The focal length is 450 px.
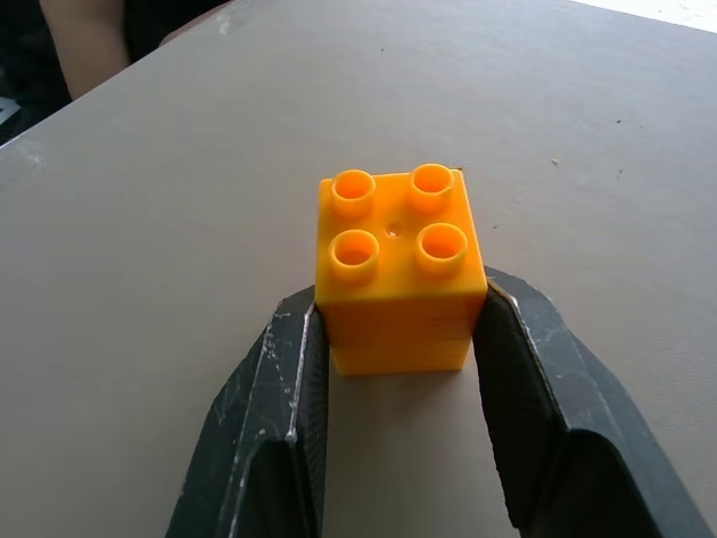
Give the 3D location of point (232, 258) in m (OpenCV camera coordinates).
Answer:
(-0.037, -0.003, 0.132)

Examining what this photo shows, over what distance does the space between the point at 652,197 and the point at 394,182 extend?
0.092m

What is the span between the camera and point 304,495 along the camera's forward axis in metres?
0.064

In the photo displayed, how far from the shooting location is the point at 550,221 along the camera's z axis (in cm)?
13.5

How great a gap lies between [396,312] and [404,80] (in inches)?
5.46

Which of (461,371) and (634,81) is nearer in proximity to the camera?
(461,371)

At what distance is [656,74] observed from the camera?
0.583 feet

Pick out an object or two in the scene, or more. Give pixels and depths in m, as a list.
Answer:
- yellow cube (395, 270): 0.085 m

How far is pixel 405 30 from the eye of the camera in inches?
8.65

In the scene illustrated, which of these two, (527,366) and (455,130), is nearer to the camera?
(527,366)

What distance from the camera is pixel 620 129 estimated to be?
0.159 m

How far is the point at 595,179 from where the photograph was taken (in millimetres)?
144

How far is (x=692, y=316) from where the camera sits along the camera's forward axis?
0.112 m

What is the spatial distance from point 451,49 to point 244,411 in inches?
7.66

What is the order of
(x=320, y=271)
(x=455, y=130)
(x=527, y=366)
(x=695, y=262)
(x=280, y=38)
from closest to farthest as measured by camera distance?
(x=527, y=366)
(x=320, y=271)
(x=695, y=262)
(x=455, y=130)
(x=280, y=38)

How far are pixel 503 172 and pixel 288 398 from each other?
116mm

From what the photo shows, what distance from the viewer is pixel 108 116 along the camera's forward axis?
0.195 meters

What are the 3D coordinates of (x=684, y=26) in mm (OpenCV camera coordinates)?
(145, -108, 198)
